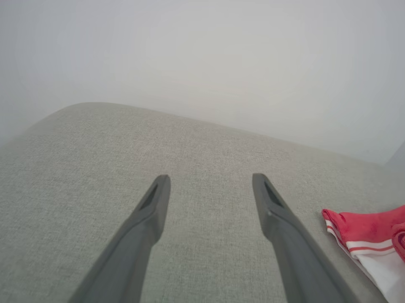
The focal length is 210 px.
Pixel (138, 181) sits 26.3cm from the camera.
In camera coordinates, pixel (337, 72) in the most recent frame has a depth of 54.9cm.
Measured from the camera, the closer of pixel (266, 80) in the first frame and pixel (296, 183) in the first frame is pixel (296, 183) in the first frame.
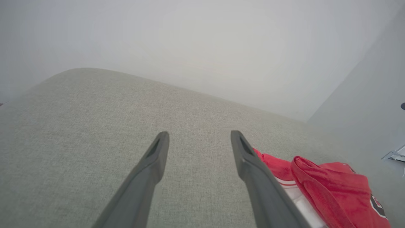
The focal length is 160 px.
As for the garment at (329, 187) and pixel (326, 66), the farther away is pixel (326, 66).
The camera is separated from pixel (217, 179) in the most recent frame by 22.5cm.
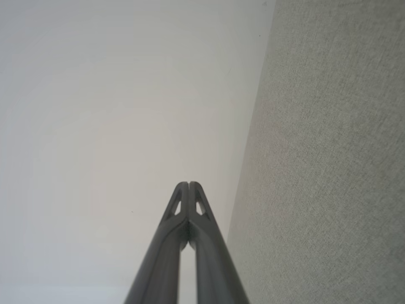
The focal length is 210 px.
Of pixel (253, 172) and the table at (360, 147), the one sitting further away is pixel (253, 172).
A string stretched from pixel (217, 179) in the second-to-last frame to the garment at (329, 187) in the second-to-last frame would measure 13.7cm.
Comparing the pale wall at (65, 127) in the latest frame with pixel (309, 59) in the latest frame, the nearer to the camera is pixel (309, 59) in the latest frame.
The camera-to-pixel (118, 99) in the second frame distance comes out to 31.2cm.
